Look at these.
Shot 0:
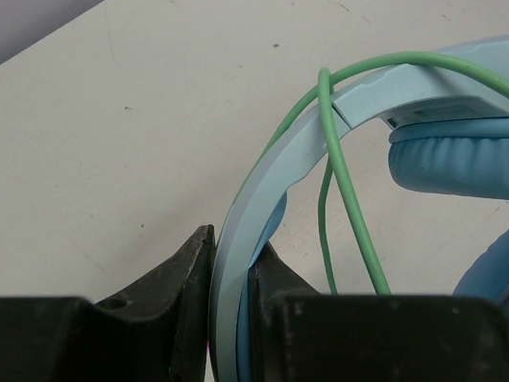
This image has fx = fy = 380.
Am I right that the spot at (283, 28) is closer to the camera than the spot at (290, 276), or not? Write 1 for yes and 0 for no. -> 0
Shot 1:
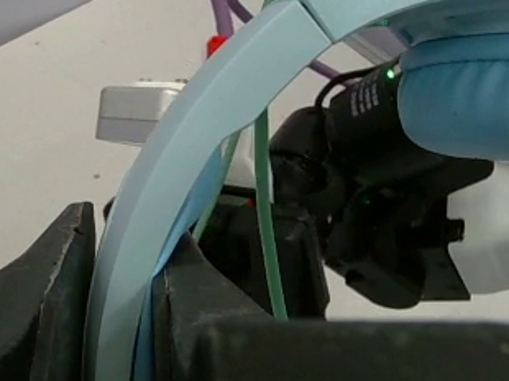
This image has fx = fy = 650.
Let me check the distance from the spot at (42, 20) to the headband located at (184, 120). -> Around 73.7 centimeters.
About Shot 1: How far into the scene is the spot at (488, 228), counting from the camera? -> Estimated at 36.0 centimeters.
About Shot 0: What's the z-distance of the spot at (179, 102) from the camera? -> Estimated at 46.8 centimeters.
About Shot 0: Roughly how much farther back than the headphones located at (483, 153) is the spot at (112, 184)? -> Roughly 32.4 centimeters farther from the camera.
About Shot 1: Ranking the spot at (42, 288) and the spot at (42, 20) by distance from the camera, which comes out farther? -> The spot at (42, 20).
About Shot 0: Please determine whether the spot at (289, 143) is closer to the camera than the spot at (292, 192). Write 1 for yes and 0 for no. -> 1
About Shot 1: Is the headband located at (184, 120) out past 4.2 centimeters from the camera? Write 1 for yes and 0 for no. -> 1
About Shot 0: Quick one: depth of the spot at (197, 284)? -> 9.3 centimeters or so.
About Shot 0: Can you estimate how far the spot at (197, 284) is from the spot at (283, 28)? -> Around 47.7 centimeters, point to point.
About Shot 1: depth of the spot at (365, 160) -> About 33.9 centimeters.
